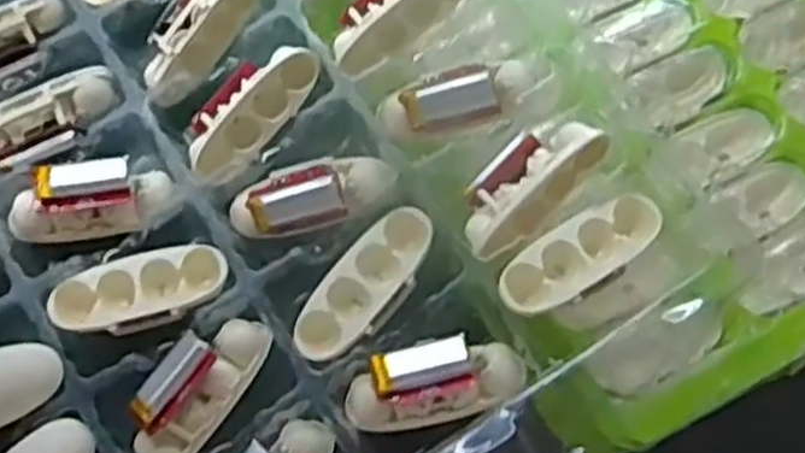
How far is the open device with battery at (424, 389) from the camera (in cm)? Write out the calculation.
Opposite edges: (344, 404), (524, 363)
Real span: about 6.6 cm
Apparent span = sqrt((524 - 344)^2 + (404 - 363)^2) = 185 px
Focal length: about 920 px
Depth = focal length * real span / apparent span = 920 * 6.6 / 185 = 32.8 cm
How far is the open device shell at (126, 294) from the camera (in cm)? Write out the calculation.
Opposite edges: (48, 317), (228, 265)
Real span: about 7.0 cm
Apparent span = sqrt((228 - 48)^2 + (317 - 265)^2) = 187 px
Depth = focal length * real span / apparent span = 920 * 7.0 / 187 = 34.4 cm
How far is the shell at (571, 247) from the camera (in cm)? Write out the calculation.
Opposite edges: (503, 302), (657, 206)
Real span: about 6.6 cm
Apparent span = sqrt((657 - 503)^2 + (302 - 206)^2) = 181 px
Depth = focal length * real span / apparent span = 920 * 6.6 / 181 = 33.5 cm
